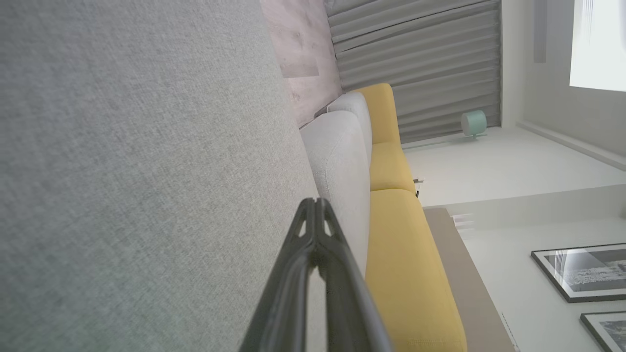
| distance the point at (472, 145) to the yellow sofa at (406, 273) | 255.6 cm. |
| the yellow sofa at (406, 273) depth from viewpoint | 97.7 cm. |
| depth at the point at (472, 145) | 283.7 cm. |
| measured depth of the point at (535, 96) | 269.1 cm. |
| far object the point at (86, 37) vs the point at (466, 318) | The point at (466, 318). |
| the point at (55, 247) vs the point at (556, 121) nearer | The point at (55, 247). |
